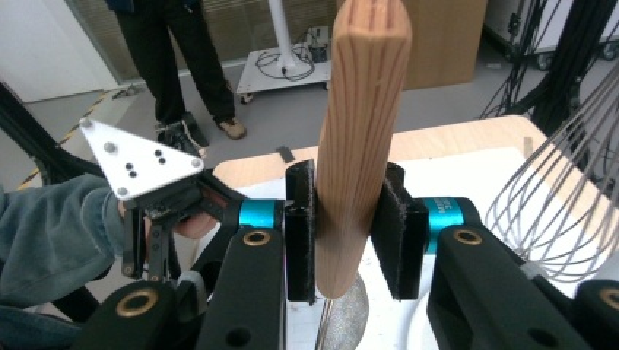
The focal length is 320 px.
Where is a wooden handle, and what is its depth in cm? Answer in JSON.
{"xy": [373, 34], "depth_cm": 5.8}
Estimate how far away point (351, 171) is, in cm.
7.9
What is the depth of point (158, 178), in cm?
22.1
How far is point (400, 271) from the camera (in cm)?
8.1
